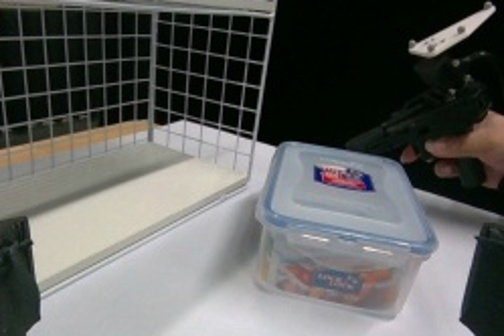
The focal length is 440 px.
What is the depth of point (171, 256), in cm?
37.1
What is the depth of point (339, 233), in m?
0.294
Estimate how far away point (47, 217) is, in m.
0.378
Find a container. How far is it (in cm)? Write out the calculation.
Pixel: (341, 229)
Edge pixels: (255, 207), (434, 250)
Size in the image = sqrt((434 - 255)^2 + (250 - 207)^2) = 184 px
Real size ≈ 12.4 cm
Depth = focal length * real size / size in the image = 440 * 12.4 / 184 = 29.7 cm
